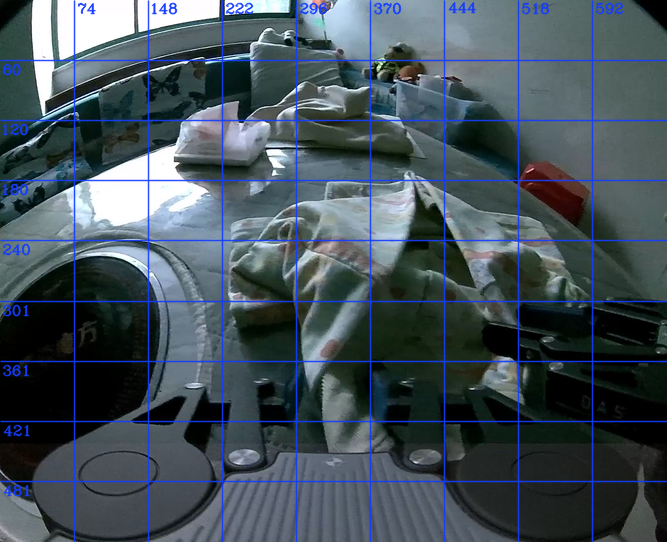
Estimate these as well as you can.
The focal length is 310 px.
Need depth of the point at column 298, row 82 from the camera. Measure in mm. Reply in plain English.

The distance between the lens and the point at column 298, row 82 is 1527 mm.

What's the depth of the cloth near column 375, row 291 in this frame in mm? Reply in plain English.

From where the picture was taken, the cloth near column 375, row 291 is about 161 mm away.

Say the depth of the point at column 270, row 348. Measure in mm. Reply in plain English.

Relative to the camera, the point at column 270, row 348 sits at a depth of 194 mm.

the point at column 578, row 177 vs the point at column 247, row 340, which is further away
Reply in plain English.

Comparing the point at column 578, row 177 with the point at column 247, row 340, the object at greater depth is the point at column 578, row 177.

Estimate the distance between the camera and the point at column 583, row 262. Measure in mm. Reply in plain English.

The depth of the point at column 583, row 262 is 293 mm.

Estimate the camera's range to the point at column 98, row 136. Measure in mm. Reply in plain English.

The camera is separated from the point at column 98, row 136 by 1108 mm.

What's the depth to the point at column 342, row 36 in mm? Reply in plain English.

From the lens, the point at column 342, row 36 is about 1734 mm away.

